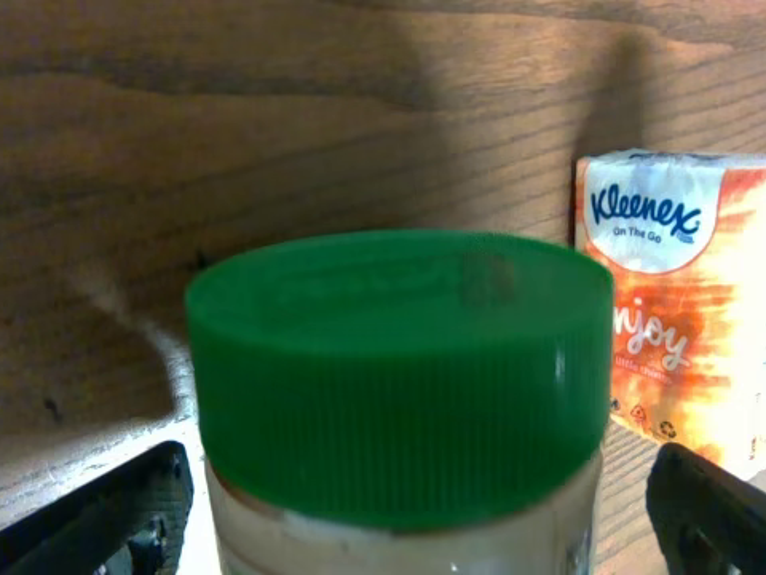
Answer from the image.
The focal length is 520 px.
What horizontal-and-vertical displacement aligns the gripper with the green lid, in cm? left 0.0 cm, up 4.2 cm
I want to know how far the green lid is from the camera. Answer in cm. approximately 5.6 cm
